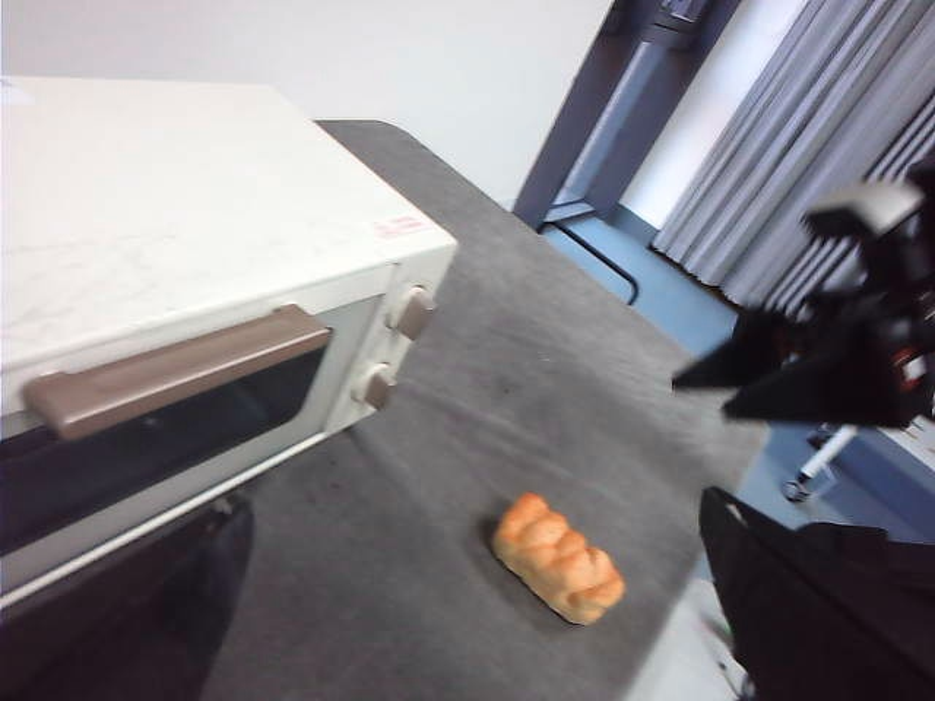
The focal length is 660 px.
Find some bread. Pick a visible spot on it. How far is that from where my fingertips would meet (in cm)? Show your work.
Where the fingertips would meet: pixel (483, 510), depth ≈ 12.3 cm
Bread: pixel (558, 558), depth ≈ 50.8 cm
Forward = object depth − fingertip depth = 50.8 − 12.3 = 38.5 cm
Right of the fingertips ≈ 6.0 cm
Down from the fingertips ≈ 12.9 cm
Total distance = √(forward² + right² + down²) = √(38.5² + 6.0² + 12.9²) = 41.0 cm
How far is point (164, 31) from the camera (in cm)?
74.3
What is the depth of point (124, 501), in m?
0.364
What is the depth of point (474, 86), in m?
1.321
